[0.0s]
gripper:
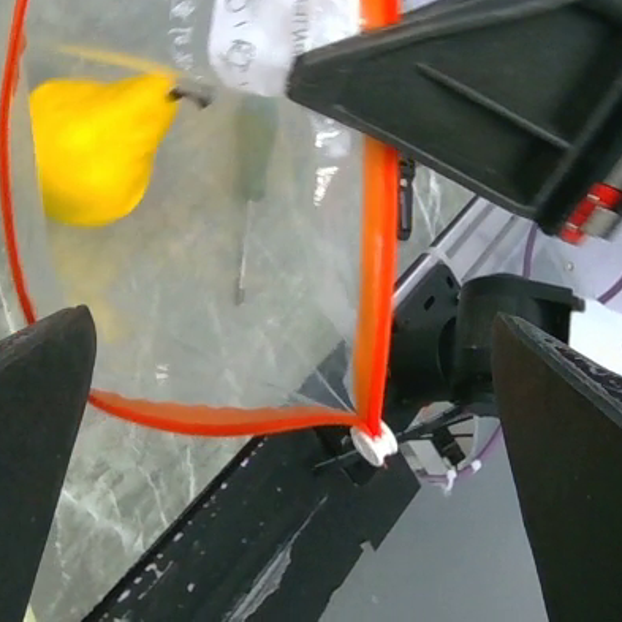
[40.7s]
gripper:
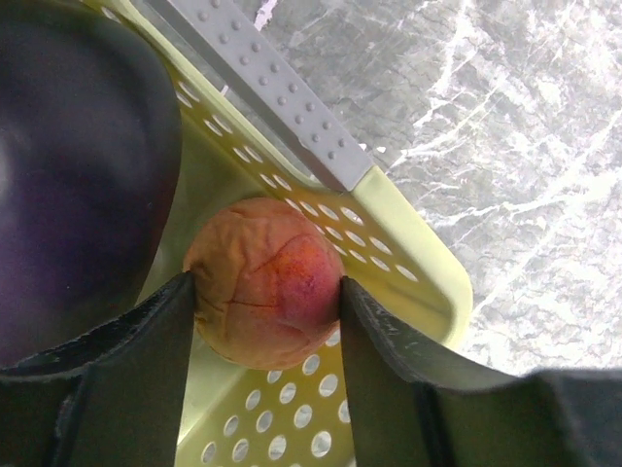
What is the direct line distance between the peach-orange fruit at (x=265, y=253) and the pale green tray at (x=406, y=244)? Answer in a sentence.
A string stretched from the peach-orange fruit at (x=265, y=253) to the pale green tray at (x=406, y=244) would measure 43 mm.
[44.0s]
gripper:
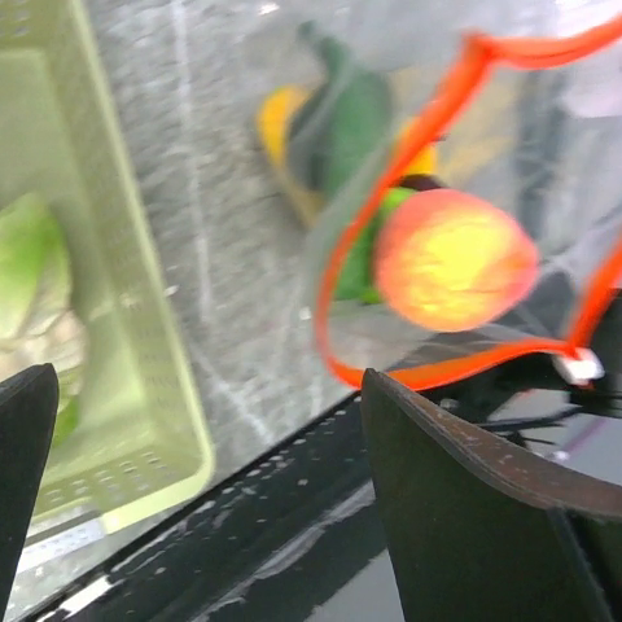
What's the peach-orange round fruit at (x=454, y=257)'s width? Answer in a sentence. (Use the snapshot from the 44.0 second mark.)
The peach-orange round fruit at (x=454, y=257) has a width of 67 mm.
